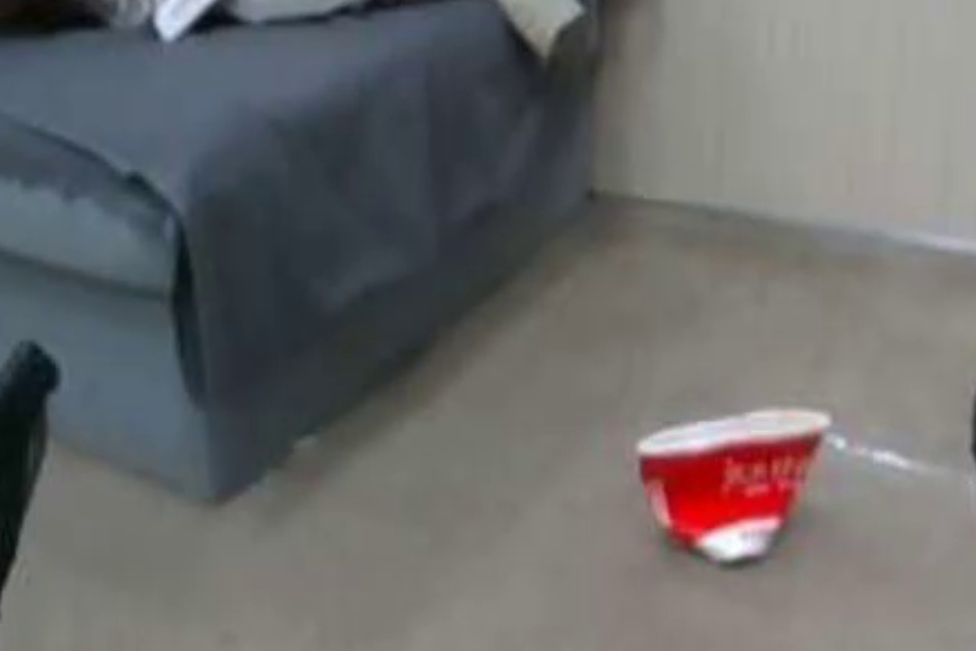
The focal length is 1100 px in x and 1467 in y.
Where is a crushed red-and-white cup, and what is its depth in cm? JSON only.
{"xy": [723, 478], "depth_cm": 89.7}
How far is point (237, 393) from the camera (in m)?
0.964
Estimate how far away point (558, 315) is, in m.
1.305
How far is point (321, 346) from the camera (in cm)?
110.2
